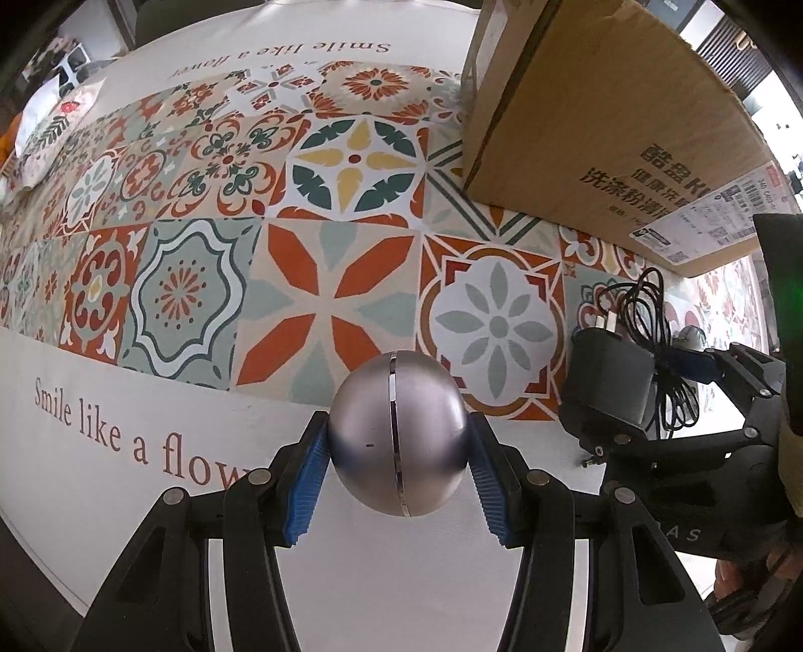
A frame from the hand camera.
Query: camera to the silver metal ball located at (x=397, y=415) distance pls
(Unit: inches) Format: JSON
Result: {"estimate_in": 3.8}
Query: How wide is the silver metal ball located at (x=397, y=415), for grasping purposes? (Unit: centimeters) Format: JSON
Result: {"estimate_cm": 4.8}
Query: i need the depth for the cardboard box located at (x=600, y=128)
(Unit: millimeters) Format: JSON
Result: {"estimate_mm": 86}
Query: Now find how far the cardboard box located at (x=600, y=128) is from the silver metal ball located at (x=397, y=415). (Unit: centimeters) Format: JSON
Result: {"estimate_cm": 14.5}
